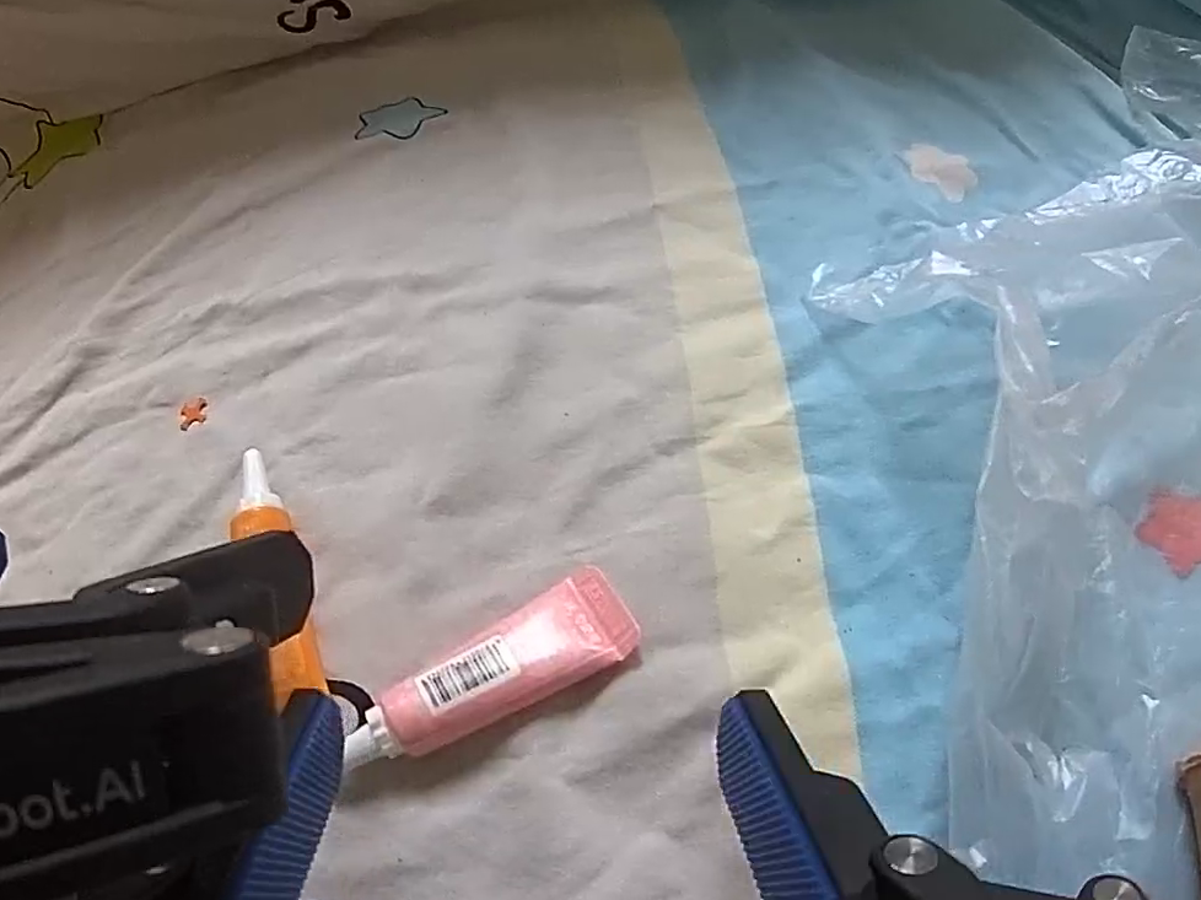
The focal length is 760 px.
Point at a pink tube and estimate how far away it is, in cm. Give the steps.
Pixel: (575, 630)
Edge pixels: (371, 759), (621, 602)
Apparent span = √((621 − 371)² + (759 − 602)²) = 295 px
Real span ≈ 6.6 cm
Depth = focal length × real span / apparent span = 760 × 6.6 / 295 = 17.0 cm
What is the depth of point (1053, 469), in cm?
12.8
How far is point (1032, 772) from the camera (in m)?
0.124
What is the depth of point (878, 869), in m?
0.074
